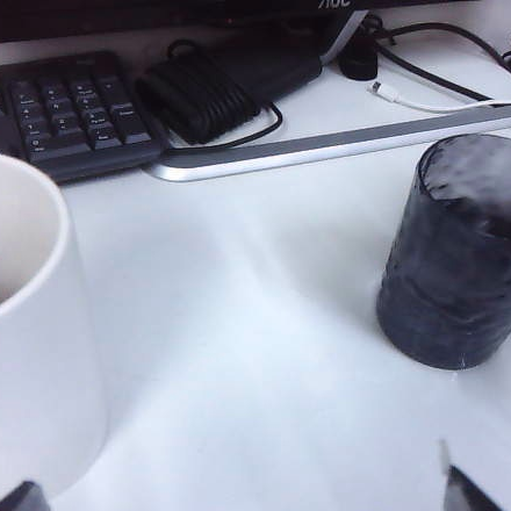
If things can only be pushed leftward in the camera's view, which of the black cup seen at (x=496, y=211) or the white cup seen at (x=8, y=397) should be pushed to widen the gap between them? the white cup
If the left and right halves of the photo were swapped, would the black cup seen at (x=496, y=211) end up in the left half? yes
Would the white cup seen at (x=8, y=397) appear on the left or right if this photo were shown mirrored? right
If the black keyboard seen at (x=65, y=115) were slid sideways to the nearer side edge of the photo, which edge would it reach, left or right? left
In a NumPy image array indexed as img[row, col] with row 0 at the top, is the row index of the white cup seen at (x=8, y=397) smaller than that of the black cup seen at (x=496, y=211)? no
